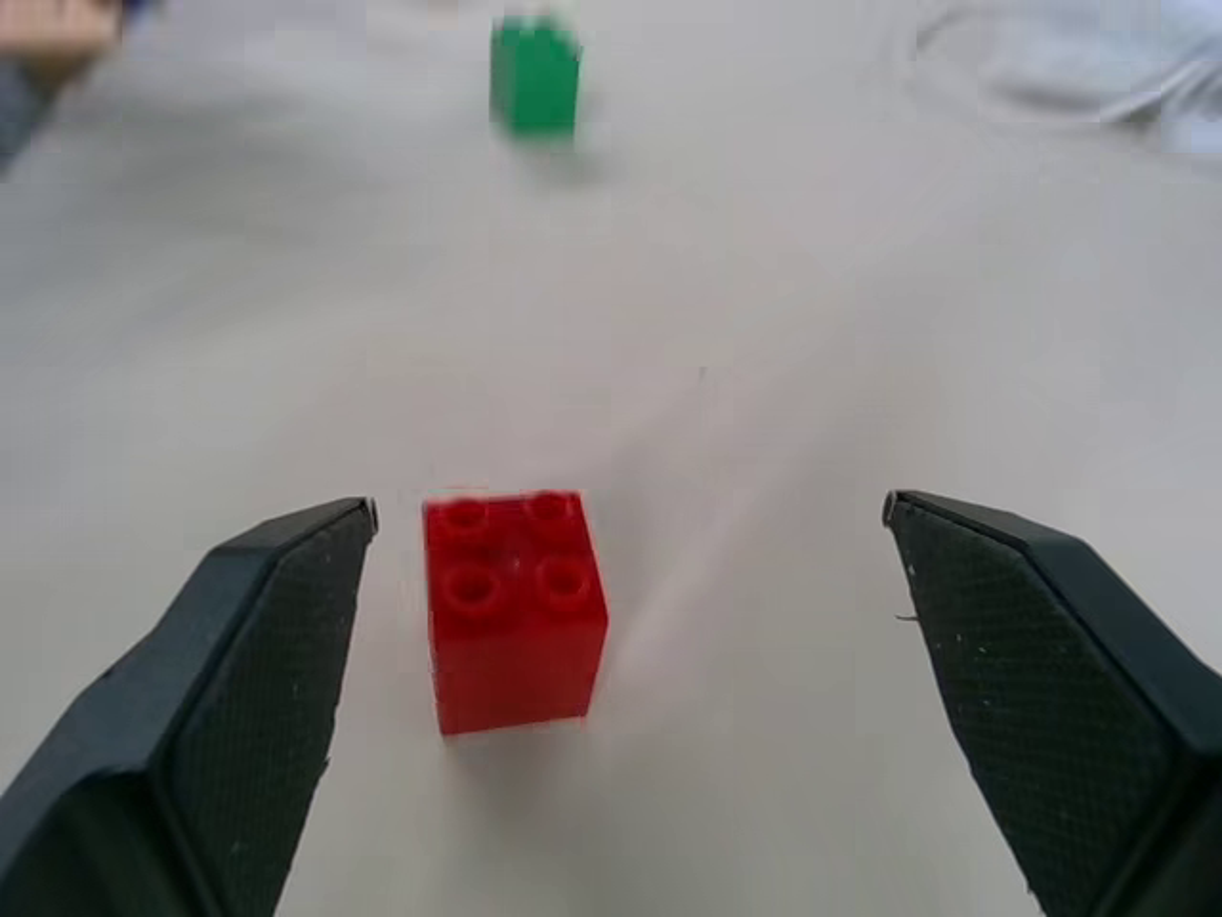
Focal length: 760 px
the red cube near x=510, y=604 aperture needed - 3.1 centimetres.
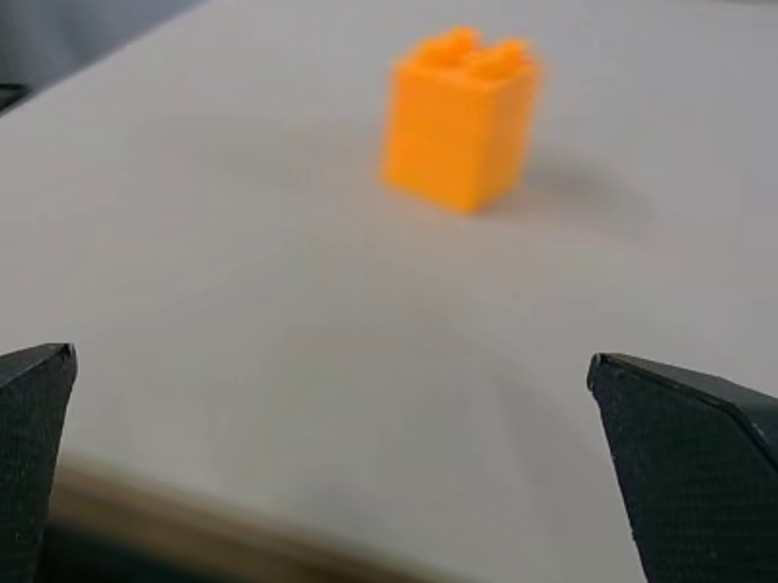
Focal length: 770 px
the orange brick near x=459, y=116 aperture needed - 4.3 centimetres.
